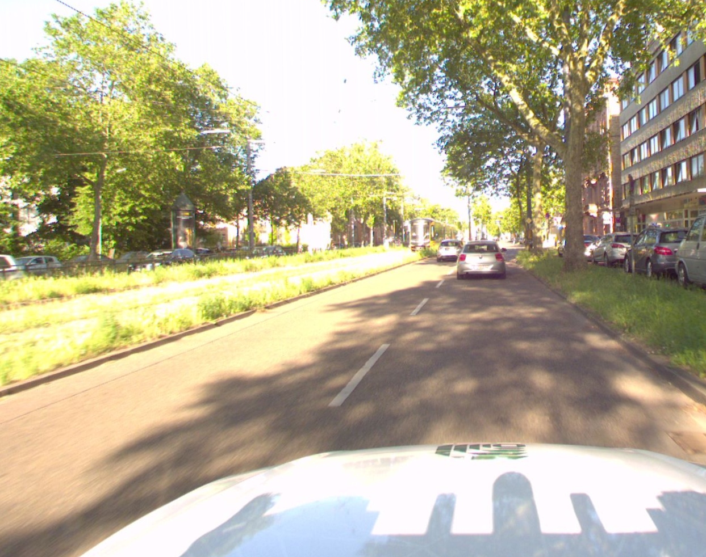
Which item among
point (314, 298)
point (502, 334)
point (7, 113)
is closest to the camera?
point (502, 334)

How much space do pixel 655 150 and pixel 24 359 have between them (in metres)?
41.7

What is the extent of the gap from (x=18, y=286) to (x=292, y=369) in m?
13.3

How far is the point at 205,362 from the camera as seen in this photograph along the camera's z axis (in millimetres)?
7668

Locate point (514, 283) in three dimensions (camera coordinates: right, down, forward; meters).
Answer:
(5.34, 0.19, 17.43)

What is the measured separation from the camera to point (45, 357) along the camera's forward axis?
7.56 m

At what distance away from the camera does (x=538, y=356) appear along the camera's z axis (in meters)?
6.83

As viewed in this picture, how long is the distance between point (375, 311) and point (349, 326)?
221 centimetres

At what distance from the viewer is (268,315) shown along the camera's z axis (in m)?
12.1

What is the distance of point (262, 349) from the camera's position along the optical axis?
330 inches

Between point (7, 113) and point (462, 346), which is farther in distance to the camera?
point (7, 113)

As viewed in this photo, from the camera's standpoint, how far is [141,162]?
3768 centimetres

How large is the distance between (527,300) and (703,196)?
2404 centimetres

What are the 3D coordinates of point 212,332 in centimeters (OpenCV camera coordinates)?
(-227, 87, 1028)

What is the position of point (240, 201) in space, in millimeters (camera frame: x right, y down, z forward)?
(-8849, -6439, 48873)

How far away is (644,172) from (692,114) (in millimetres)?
10631

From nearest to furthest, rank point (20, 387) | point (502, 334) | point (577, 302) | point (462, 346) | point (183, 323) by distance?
1. point (20, 387)
2. point (462, 346)
3. point (502, 334)
4. point (183, 323)
5. point (577, 302)

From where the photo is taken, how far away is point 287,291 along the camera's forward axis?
48.7ft

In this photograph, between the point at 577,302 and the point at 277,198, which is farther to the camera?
the point at 277,198

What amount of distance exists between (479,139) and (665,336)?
95.0 feet

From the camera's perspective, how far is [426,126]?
33.6m

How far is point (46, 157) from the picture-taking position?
34124 mm

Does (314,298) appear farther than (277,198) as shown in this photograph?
No
